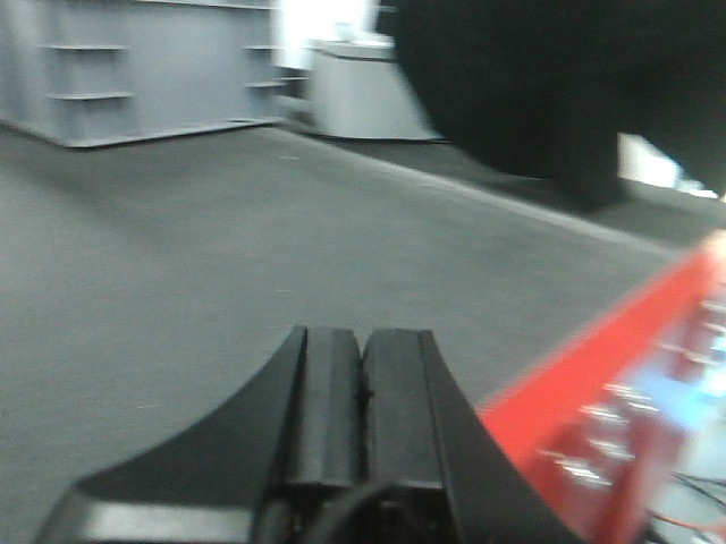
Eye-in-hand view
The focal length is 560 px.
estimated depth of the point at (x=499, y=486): 7 cm.
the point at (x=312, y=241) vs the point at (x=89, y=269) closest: The point at (x=89, y=269).
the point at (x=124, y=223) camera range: 57 cm.
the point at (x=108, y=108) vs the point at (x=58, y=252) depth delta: 27 cm.
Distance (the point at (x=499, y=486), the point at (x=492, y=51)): 72 cm.
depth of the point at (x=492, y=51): 71 cm.
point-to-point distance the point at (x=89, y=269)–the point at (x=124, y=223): 11 cm.
